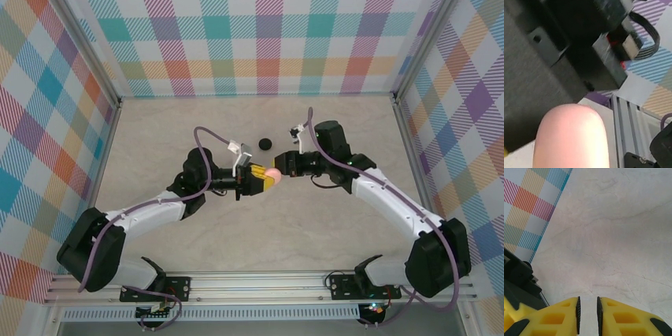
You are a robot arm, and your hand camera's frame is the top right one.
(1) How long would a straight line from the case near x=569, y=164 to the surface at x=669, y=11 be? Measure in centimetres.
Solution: 63.5
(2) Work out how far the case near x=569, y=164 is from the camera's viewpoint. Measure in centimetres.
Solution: 6.7
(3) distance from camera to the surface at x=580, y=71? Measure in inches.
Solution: 5.0
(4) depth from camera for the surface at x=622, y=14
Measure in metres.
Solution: 0.111
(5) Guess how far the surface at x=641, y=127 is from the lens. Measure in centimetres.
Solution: 67.1
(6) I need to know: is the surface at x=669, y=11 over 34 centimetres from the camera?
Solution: Yes.
